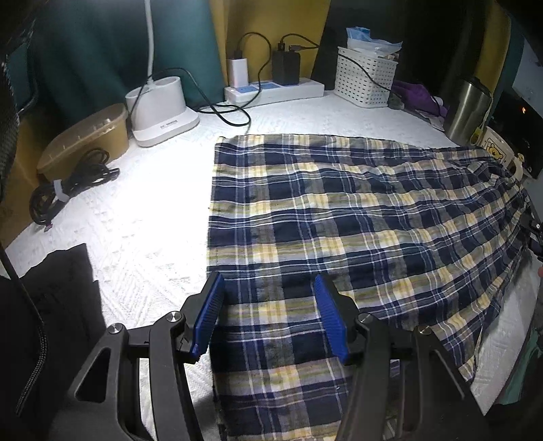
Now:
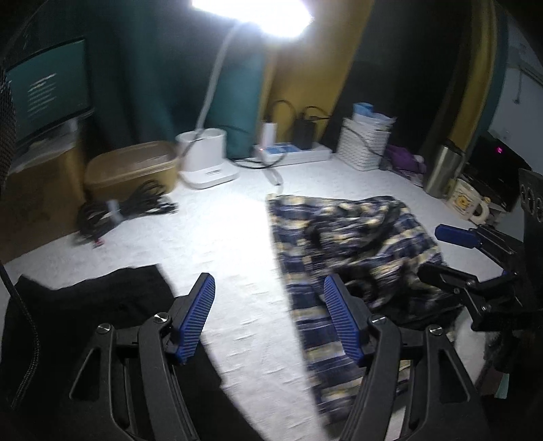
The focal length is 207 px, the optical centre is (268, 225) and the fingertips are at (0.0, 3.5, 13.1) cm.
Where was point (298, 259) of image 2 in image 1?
[240, 225]
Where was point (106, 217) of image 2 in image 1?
[56, 199]
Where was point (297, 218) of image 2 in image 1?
[252, 164]
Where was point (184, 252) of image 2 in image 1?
[113, 225]
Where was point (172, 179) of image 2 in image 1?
[122, 142]
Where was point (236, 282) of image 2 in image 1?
[154, 261]
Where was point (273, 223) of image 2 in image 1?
[215, 173]
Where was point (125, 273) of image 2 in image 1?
[54, 256]
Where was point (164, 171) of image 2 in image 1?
[105, 135]
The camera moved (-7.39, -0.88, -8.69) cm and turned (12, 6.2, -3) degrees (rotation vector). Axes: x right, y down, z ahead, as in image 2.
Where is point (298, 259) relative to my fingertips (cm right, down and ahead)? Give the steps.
Same point in image 1: (240, 225)
Lens distortion: small
Without the rotation = (240, 225) rotated by (-12, -6.2, 3) degrees = (215, 267)
Disparity in x = 215 - 298 = -83 px
Pixels from centre = 215 - 268 = -53 px
Depth = (focal length × move right - pixels from centre × move ahead) / disparity = (207 × (-7.39) - (-53) × (-8.69)) / (-83) = (-1529.73 - 460.57) / (-83) = -1990.3 / (-83) = 24.0 cm
Right of the camera ≈ 3.6 cm
Down from the camera ≈ 4.1 cm
Offset = (right, down, depth) - fingertips = (3.6, 4.1, 24.0) - (0.0, 3.5, 13.1) = (3.6, 0.6, 10.9) cm
Between the fingers? no
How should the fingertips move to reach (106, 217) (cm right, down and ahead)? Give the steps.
Same point in image 1: (56, 199)
Lens distortion: too large to triangulate
Estimated depth ≈ 22.3 cm
Right of the camera ≈ -22.4 cm
Down from the camera ≈ -1.0 cm
Offset = (right, down, depth) - fingertips = (-22.4, -1.0, 22.3) - (0.0, 3.5, 13.1) = (-22.4, -4.5, 9.2) cm
Between the fingers? no
